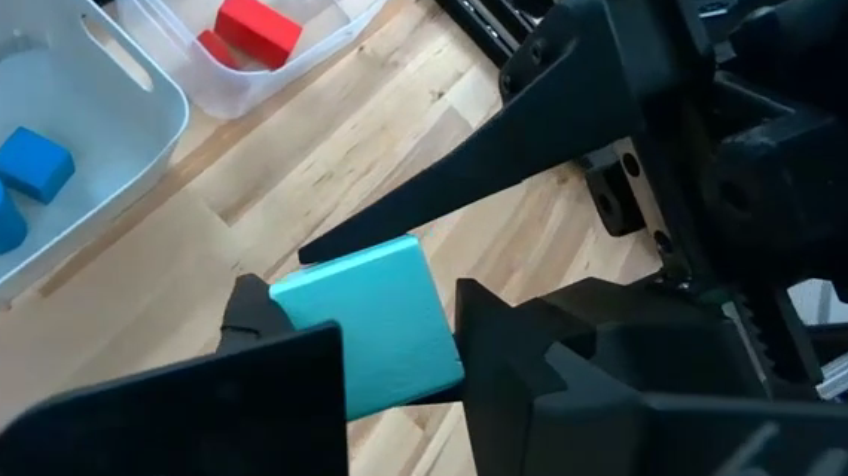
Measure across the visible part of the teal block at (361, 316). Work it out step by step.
Actual size ~ 3.1 cm
Endpoints: (341, 258), (392, 406)
Size in pixels = sqrt((392 - 341)**2 + (406 - 258)**2) = 157 px
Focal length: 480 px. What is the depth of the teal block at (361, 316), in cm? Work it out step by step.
Distance from the camera = focal length * actual size / size in pixels = 480 * 3.1 / 157 = 9.5 cm
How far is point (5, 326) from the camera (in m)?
0.277
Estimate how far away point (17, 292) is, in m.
0.276
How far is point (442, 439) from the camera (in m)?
0.369
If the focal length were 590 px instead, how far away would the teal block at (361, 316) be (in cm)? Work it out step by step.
Distance from the camera = focal length * actual size / size in pixels = 590 * 3.1 / 157 = 11.6 cm
